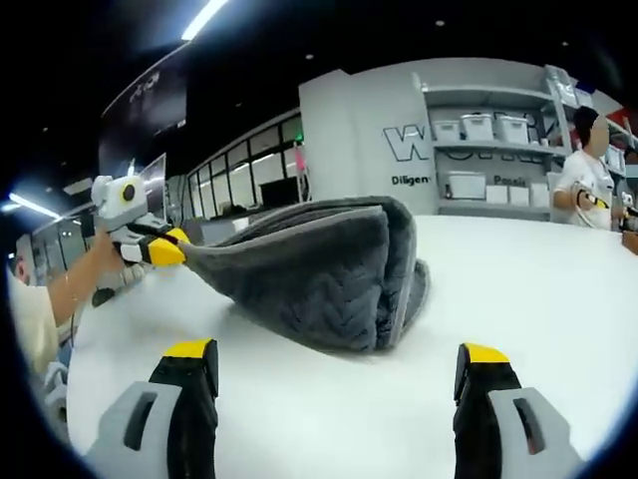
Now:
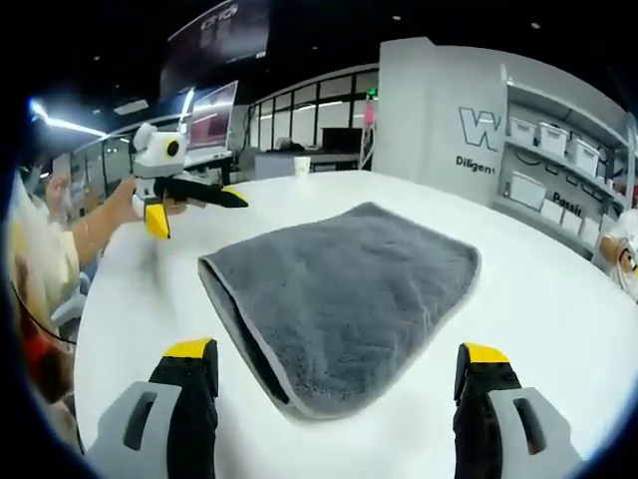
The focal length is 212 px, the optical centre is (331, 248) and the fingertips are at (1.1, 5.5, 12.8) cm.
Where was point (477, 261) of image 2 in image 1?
[424, 273]
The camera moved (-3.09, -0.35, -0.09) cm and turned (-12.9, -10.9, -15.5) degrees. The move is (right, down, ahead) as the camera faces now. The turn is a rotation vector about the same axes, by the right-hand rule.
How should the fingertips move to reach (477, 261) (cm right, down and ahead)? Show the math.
Match in image 1: (424, 273)
Lens distortion: too large to triangulate
Depth by eye ≈ 25.7 cm
Right of the camera ≈ 21.5 cm
Down from the camera ≈ 2.0 cm
Offset = (right, down, depth) - fingertips = (21.5, 2.0, 25.7) - (1.1, 5.5, 12.8) = (20.4, -3.5, 12.9) cm
Between the fingers? no
